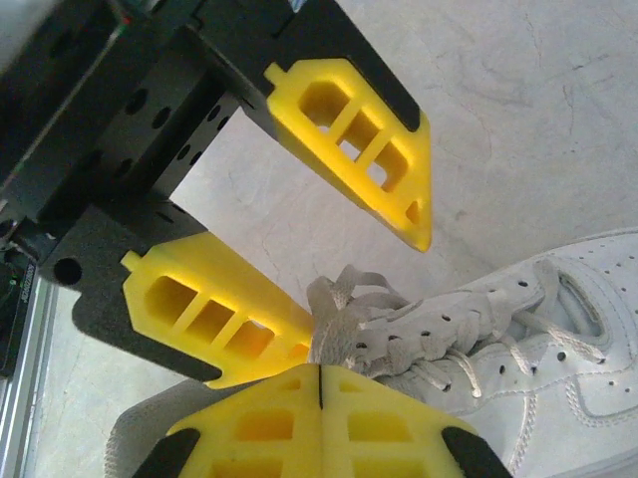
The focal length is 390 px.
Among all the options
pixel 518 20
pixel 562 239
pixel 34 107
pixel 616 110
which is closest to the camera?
pixel 34 107

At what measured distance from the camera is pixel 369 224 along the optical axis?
30.1cm

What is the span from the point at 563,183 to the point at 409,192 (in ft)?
0.697

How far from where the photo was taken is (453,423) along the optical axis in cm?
6.5

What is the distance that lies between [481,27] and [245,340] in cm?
38.5

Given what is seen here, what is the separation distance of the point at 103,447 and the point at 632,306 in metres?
0.339

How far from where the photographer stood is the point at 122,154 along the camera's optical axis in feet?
0.307

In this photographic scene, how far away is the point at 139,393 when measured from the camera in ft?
0.987

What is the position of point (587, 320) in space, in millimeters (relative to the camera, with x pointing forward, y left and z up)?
(158, -111, -32)

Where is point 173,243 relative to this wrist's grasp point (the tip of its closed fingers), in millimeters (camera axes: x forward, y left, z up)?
(7, 37, 34)

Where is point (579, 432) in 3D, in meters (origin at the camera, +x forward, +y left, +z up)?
(0.158, -0.108, -0.078)

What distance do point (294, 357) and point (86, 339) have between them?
31.6 centimetres

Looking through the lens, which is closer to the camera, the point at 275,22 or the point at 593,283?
the point at 275,22

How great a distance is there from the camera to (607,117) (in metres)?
0.274

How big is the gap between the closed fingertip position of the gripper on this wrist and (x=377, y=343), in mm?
61

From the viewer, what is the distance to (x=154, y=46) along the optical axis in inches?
3.18

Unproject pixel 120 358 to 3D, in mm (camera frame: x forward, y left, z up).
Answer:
(324, 162, -99)

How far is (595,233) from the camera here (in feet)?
0.781

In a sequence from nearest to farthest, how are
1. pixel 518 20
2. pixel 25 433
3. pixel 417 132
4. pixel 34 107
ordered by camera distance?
pixel 34 107
pixel 417 132
pixel 25 433
pixel 518 20

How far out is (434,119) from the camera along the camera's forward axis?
329 millimetres

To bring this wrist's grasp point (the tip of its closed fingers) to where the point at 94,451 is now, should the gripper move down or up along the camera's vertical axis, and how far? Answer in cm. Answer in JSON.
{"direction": "down", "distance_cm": 12.2}

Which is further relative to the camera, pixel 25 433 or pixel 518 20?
pixel 518 20

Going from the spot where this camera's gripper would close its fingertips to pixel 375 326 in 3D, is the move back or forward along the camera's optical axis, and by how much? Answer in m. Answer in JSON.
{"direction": "forward", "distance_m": 0.068}

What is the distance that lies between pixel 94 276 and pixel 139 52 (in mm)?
50

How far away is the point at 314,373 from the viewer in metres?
0.085

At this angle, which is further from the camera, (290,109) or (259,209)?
(259,209)

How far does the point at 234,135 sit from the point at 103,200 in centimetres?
34.0
